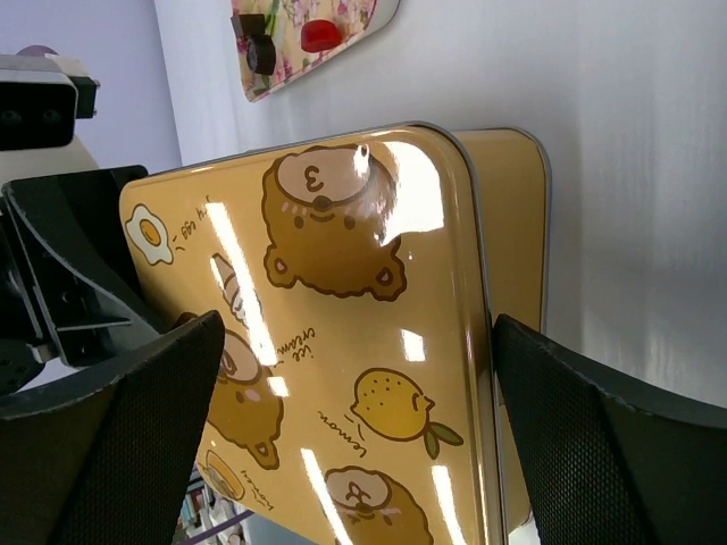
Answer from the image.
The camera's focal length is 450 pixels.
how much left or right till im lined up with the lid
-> Left 0.3 inches
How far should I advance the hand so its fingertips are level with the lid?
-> 0.5 inches
